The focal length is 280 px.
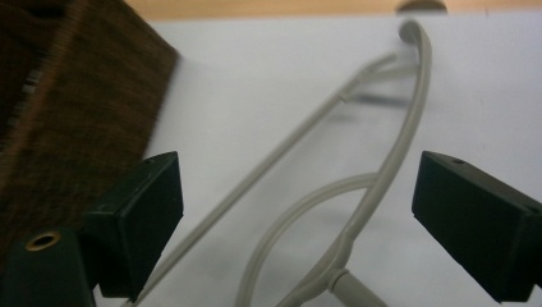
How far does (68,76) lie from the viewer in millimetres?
228

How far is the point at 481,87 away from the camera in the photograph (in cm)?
23.4

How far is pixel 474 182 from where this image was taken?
0.071 meters

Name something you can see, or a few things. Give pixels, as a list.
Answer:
- hanger (358, 211)

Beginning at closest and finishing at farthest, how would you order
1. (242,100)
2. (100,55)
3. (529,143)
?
(529,143), (100,55), (242,100)

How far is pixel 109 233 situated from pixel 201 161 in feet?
0.755

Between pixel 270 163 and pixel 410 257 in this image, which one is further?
pixel 270 163

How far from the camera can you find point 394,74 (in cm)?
25.9

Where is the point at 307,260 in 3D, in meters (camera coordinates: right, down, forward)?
(0.032, 0.091, 0.238)

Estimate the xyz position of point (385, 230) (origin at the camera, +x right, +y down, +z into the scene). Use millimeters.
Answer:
(95, 63, 227)

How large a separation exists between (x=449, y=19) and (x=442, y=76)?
2.33 inches

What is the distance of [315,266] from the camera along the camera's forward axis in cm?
23.5

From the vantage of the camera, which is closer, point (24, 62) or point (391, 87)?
point (391, 87)

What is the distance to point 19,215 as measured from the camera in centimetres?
21.6

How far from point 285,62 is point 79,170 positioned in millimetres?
226

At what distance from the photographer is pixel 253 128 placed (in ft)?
0.939

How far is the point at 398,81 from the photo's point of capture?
25.6cm

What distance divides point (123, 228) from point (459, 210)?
88 mm
